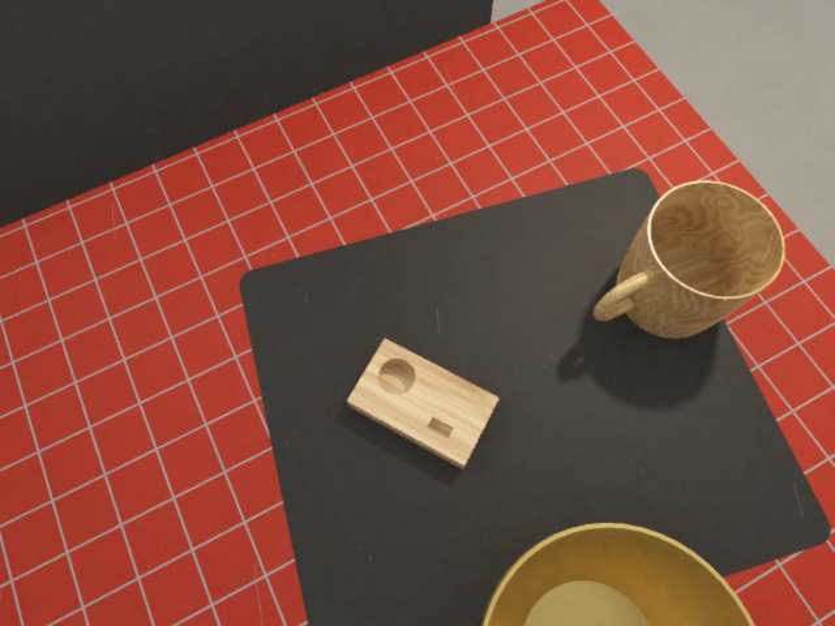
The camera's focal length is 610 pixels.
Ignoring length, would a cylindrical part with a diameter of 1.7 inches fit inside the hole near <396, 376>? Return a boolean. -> false
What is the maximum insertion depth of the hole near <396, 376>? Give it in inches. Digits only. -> 0.6
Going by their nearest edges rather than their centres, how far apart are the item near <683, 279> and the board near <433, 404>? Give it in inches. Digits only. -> 3.8
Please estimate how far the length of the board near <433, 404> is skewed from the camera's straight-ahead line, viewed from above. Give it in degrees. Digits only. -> 59
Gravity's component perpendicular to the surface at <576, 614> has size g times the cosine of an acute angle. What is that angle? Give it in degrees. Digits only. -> 0
